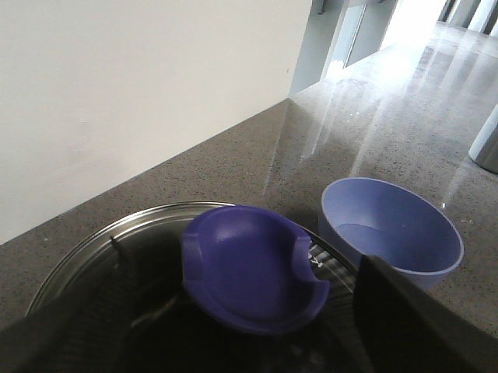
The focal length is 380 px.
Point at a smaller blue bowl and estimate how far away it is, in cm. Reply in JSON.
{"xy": [247, 272], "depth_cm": 15.3}
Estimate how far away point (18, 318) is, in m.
0.31
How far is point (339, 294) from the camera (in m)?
0.20
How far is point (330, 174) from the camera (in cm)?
58.7
